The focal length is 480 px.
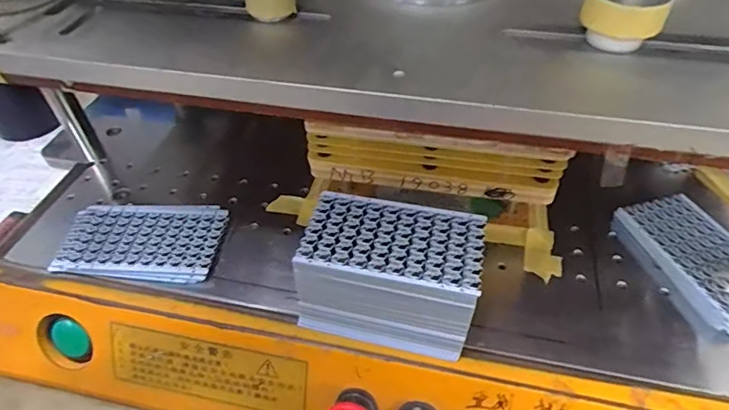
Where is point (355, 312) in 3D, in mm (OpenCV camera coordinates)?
(-6, 73, 324)

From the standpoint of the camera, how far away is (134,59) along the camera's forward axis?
0.298 m

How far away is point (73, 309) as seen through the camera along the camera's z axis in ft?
1.201

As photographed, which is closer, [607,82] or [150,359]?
[607,82]

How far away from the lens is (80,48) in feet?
1.015

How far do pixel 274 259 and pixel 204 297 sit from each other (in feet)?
0.199

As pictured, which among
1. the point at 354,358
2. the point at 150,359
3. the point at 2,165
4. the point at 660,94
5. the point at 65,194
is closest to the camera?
the point at 660,94

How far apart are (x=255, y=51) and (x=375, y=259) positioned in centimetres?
16.6

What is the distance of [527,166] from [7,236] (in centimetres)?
43.5

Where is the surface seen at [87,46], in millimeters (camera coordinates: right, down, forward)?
(-180, -103, 309)

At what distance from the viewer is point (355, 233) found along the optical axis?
312 mm

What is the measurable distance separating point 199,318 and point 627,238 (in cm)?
34.7

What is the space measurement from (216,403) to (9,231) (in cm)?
23.8

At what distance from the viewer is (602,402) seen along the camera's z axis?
307mm

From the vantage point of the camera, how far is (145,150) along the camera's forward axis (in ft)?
1.858

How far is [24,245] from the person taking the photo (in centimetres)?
40.7

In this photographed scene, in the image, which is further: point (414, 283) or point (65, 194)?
point (65, 194)

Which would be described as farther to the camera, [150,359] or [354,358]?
[150,359]

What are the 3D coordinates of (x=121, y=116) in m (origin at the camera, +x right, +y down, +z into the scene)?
(-0.250, -0.091, 0.488)

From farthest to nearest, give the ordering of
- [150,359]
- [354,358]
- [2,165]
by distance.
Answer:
[2,165] → [150,359] → [354,358]

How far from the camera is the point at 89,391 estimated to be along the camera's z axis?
0.387 metres

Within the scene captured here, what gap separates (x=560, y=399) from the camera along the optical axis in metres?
0.308

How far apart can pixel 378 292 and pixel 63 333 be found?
0.271 meters
